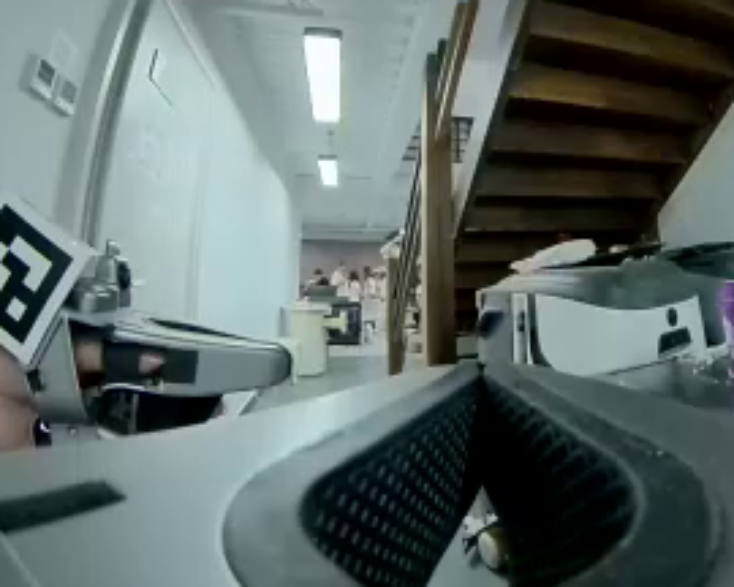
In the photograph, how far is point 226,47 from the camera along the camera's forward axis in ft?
7.15

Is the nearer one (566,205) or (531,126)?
(531,126)

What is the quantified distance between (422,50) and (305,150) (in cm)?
211.2

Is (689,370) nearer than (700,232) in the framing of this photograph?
Yes

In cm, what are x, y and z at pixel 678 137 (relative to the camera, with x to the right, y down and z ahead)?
(159.5, -74.4, 162.0)

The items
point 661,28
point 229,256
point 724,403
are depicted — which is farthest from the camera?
point 229,256

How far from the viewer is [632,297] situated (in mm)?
936

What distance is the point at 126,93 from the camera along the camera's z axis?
1262mm

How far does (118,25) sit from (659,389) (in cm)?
168.6

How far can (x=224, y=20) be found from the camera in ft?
6.69

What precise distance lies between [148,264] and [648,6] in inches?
87.58

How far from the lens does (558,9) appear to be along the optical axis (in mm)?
1120

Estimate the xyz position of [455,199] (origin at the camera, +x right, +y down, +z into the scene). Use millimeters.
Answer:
(440, -469, 2045)

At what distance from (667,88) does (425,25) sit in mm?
1296

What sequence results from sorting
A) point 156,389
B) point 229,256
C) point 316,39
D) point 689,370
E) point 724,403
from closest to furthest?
1. point 156,389
2. point 724,403
3. point 689,370
4. point 316,39
5. point 229,256

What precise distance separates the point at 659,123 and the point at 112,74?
229.5 cm

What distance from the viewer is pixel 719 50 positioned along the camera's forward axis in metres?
1.17

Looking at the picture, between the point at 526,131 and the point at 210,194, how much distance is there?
5.690 ft

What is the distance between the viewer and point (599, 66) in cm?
131.8

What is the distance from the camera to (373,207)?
451.2cm

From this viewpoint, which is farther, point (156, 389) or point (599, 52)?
point (599, 52)

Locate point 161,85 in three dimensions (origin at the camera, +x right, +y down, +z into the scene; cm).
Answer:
(-86.2, -75.8, 151.3)

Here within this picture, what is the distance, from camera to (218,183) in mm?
2427
